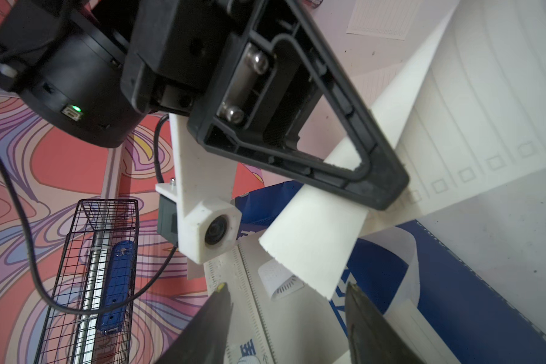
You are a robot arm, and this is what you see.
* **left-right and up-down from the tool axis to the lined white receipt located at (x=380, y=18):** right by 6.0 in, then up by 6.2 in
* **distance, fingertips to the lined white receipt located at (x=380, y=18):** 16.0 in
